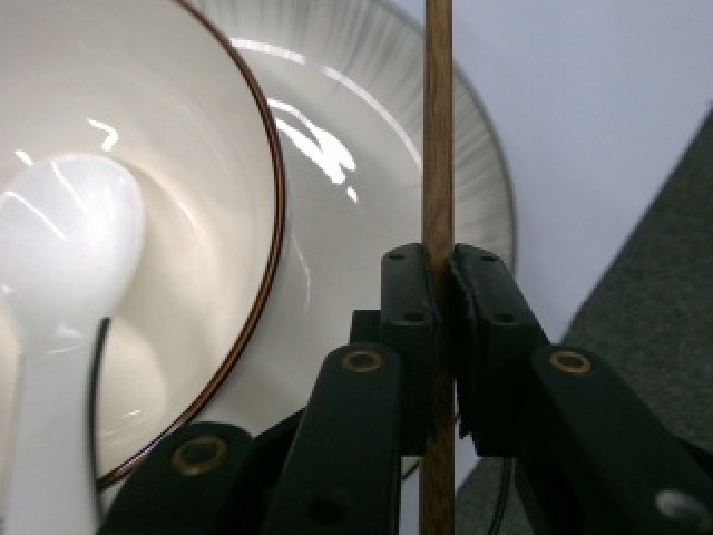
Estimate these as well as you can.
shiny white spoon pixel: <59, 290>
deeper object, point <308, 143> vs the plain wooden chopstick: Point <308, 143>
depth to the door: Door not visible
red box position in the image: Red box not visible
